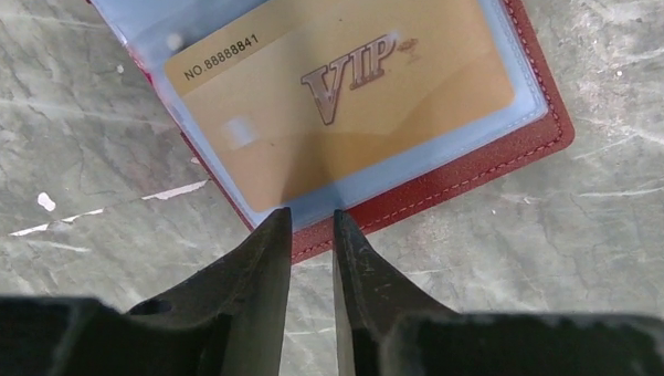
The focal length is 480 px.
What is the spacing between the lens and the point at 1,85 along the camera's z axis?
0.503ft

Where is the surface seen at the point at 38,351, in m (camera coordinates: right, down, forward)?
(-0.020, 0.011, 0.033)

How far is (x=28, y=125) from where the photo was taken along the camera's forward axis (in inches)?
6.23

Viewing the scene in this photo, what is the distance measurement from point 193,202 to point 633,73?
0.461 ft

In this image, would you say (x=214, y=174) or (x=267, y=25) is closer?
(x=267, y=25)

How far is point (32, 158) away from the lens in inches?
6.43

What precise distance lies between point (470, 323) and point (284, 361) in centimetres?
16.8

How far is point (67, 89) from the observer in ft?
0.496

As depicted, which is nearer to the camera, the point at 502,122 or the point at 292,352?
the point at 502,122

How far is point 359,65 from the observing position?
0.128m

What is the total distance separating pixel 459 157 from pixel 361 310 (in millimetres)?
77

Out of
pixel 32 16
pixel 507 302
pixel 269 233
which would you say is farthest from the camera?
pixel 507 302

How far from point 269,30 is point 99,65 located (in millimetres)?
59

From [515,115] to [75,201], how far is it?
149 millimetres

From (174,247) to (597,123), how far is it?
144 millimetres

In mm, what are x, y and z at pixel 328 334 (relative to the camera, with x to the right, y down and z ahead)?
(-1, 54, 181)

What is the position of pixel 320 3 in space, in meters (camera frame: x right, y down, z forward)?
(-0.003, -0.048, 0.122)

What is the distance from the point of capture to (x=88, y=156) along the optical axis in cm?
16.1

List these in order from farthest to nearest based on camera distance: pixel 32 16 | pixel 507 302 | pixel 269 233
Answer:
pixel 507 302, pixel 32 16, pixel 269 233

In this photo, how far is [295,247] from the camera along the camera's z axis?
0.526 feet

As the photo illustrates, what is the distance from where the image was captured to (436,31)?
123 millimetres

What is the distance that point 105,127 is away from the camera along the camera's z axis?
155 mm

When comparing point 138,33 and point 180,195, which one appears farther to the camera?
point 180,195
